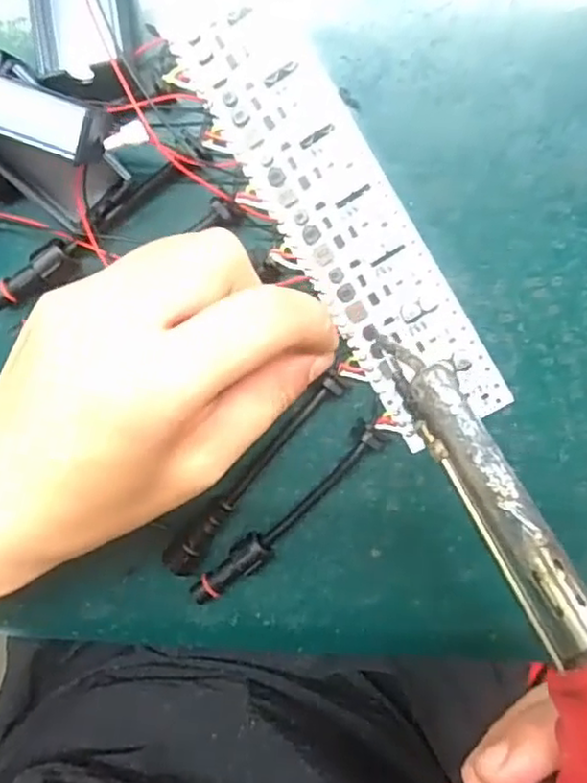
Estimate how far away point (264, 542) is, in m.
0.245
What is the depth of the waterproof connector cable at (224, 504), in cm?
24.9
